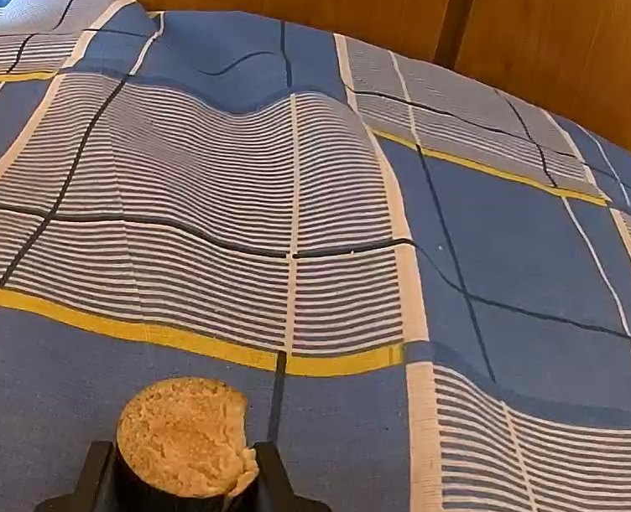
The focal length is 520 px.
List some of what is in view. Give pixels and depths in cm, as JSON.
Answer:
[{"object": "blue checked cloth", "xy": [278, 239], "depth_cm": 19.2}]

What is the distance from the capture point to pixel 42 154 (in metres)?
0.204

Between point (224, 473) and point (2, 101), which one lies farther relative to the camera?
point (2, 101)

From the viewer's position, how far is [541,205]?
0.268 meters

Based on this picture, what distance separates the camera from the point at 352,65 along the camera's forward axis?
1.071ft

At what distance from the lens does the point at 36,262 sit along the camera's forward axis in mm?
157

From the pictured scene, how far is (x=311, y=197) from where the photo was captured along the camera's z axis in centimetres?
21.0

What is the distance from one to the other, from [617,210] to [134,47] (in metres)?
0.313

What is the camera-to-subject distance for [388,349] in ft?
0.498

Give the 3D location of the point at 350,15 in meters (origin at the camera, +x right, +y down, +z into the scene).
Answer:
(0.038, -0.194, 0.388)

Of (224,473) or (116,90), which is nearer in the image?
(224,473)

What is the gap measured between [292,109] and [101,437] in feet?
0.607

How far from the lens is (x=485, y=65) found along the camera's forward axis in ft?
1.352

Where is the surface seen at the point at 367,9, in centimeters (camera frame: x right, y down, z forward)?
(5.1, -19.8, 38.5)

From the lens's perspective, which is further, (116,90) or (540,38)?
(540,38)

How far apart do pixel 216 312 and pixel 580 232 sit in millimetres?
209

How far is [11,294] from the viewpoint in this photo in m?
0.144

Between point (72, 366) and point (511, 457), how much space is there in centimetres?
13.1
